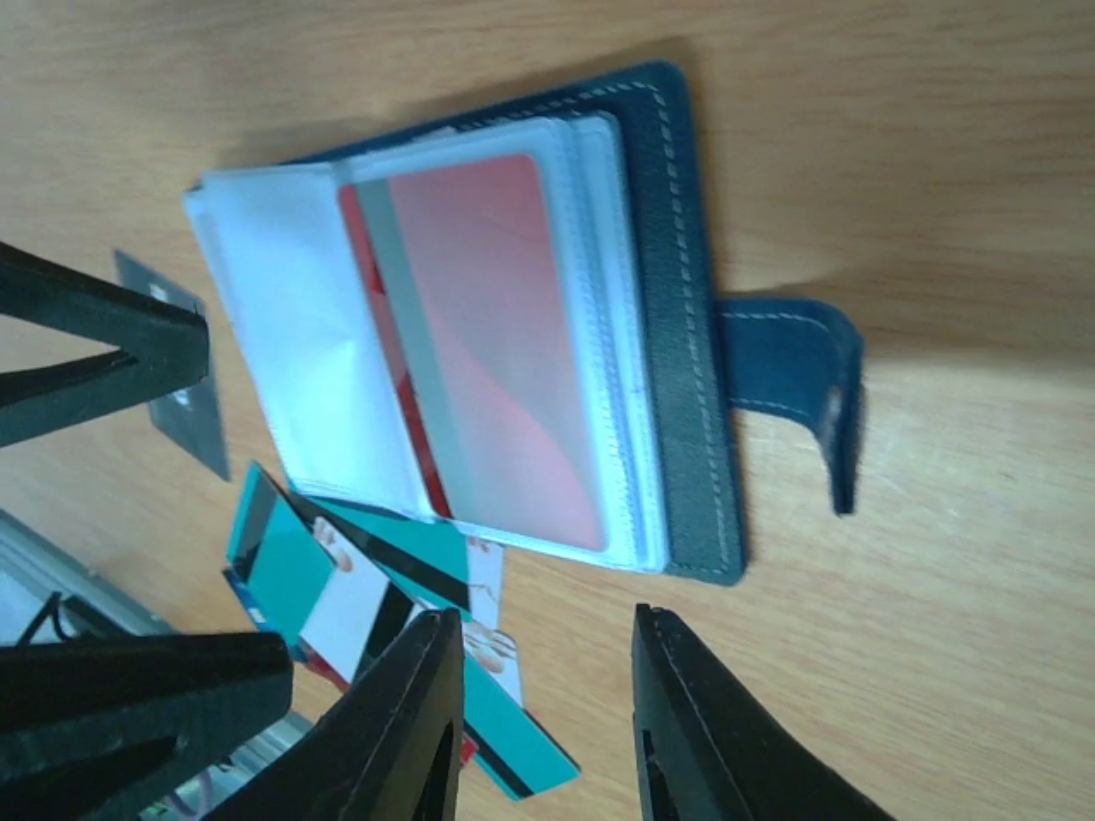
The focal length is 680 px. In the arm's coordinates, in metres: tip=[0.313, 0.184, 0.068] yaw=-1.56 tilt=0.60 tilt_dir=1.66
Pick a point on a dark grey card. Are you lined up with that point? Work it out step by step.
Dark grey card: pixel (183, 414)
Spot straight below the gripper: (698, 471)
Offset right in the picture ≈ -0.219 m
Offset up in the picture ≈ -0.058 m, after correcting for the viewing angle (in raw pixels, the point is above the landing spot)
Picture right, in the arm's axes = (cos(yaw), sin(yaw)) = (cos(-1.56), sin(-1.56)) = (0.011, -1.000)
Picture up, in the arm's axes = (-sin(yaw), cos(yaw)) = (1.000, 0.011)
Move = offset right × picture right + offset up × picture up = -0.219 × (0.011, -1.000) + (-0.058) × (1.000, 0.011) = (-0.060, 0.218) m
Target = tip + move = (0.313, 0.184) + (-0.060, 0.218) = (0.253, 0.402) m
Length of the move = √((-0.060)² + 0.218²) = 0.226 m
Lined up (within 0.02 m)? 0.226 ≥ 0.02, so no
